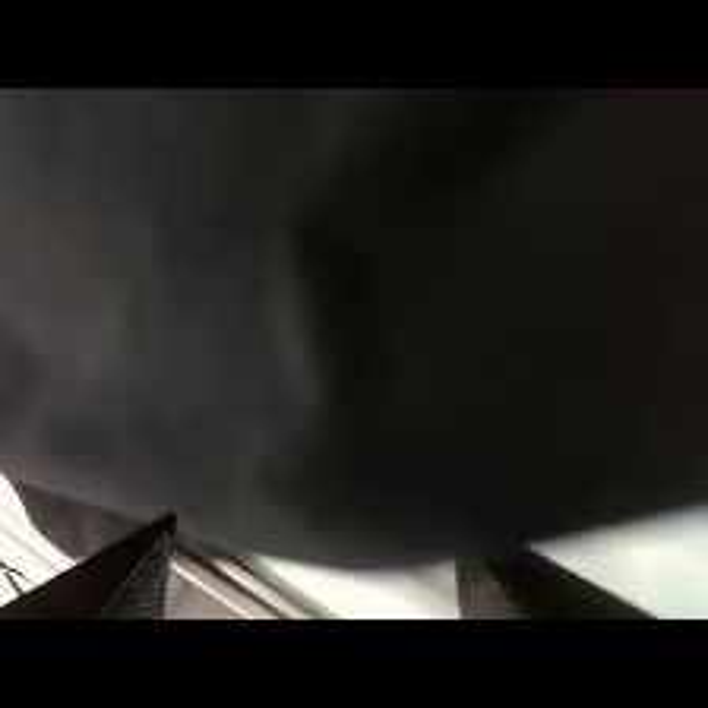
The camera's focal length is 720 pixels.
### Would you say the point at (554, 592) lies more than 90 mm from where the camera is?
Yes

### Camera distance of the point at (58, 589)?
143 mm

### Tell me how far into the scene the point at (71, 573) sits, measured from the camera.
151 mm

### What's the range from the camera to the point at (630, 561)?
163 mm

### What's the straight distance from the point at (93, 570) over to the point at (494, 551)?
89 mm

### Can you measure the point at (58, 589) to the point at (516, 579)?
93 mm

